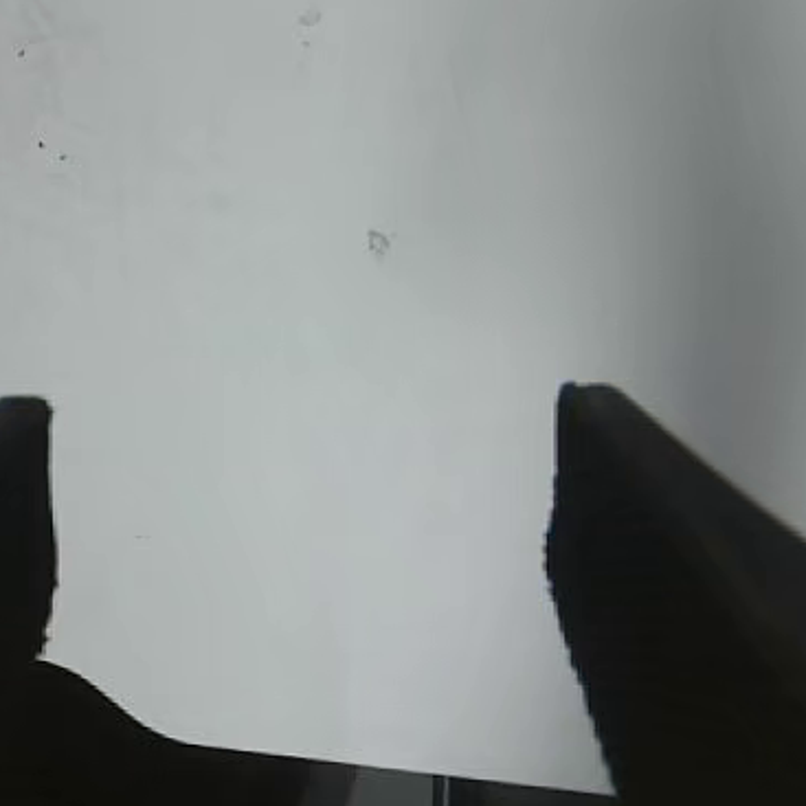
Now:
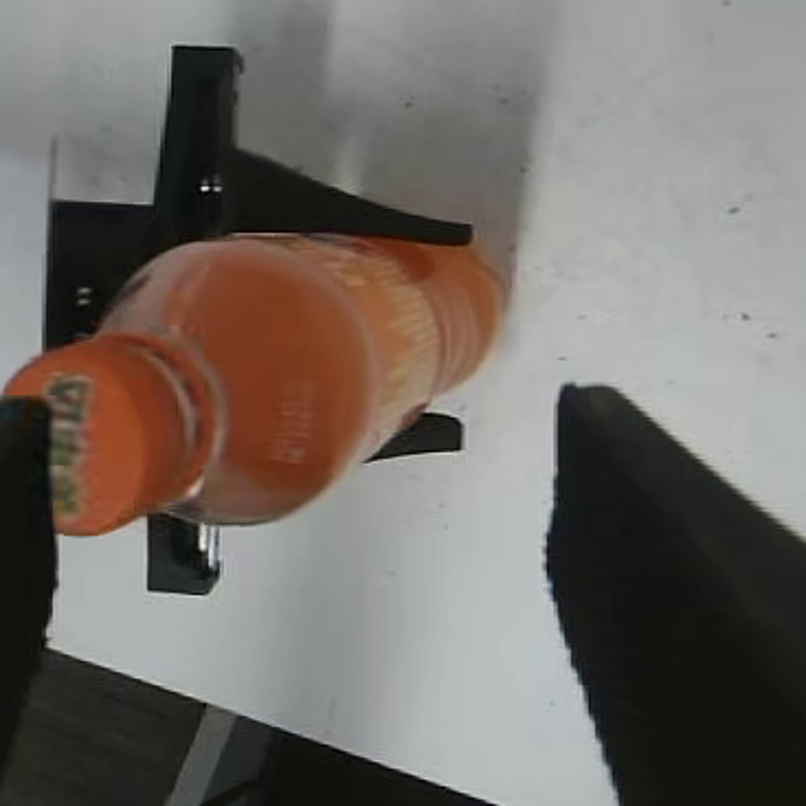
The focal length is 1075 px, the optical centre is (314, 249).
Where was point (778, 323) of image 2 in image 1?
[67, 146]
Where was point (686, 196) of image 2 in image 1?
out of view
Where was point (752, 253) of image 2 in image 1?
[40, 89]
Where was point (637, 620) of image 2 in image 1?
on the gripper
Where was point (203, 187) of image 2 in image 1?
out of view
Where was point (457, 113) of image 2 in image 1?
out of view
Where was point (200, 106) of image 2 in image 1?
out of view
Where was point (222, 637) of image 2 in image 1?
out of view
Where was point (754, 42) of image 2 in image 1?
out of view
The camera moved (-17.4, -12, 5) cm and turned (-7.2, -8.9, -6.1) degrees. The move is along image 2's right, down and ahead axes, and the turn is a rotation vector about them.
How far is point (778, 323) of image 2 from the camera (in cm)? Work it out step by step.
In image 1: (67, 146)
Lens distortion: small
Corrected for the turn = (67, 146) rotated by (7.2, 8.9, 6.1) degrees = (254, -6)
Parallax in x = 254 − 778 = -524 px
Pixels from centre = 254 − 314 = -60 px
Depth = (focal length × move right − pixels from centre × move ahead) / parallax = (1075 × (-17.4) − (-60) × 5) / (-524) = (-18705 − (-300)) / (-524) = -18405 / (-524) = 35.1 cm
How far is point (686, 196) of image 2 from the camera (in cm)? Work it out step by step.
In image 1: out of view, so can't triangulate
Depth by eye ≈ 36.1 cm
